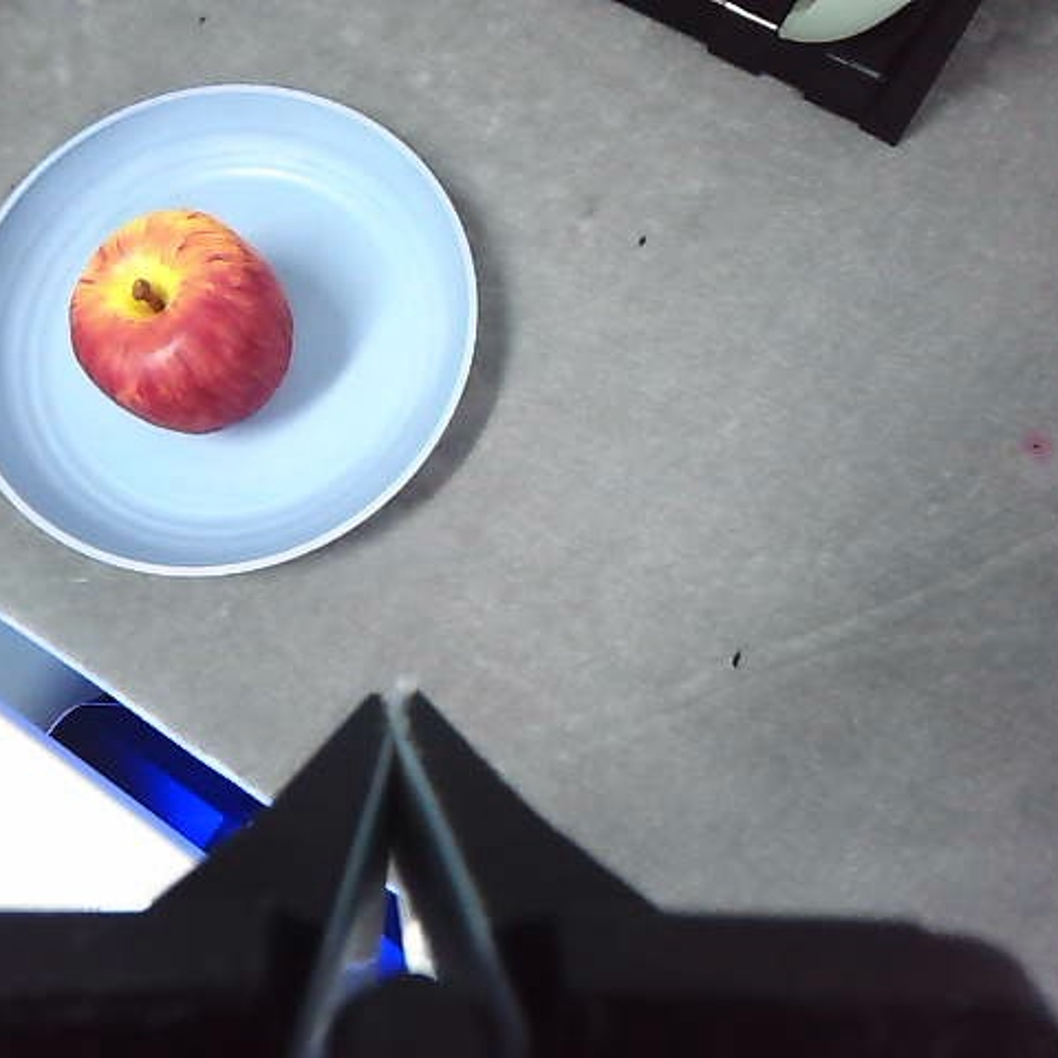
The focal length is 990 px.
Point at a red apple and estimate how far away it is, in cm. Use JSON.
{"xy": [179, 320], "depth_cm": 32.3}
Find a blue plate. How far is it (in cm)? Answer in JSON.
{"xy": [362, 375], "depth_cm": 37.7}
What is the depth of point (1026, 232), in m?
0.370
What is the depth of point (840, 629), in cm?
34.2
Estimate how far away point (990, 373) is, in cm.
35.9
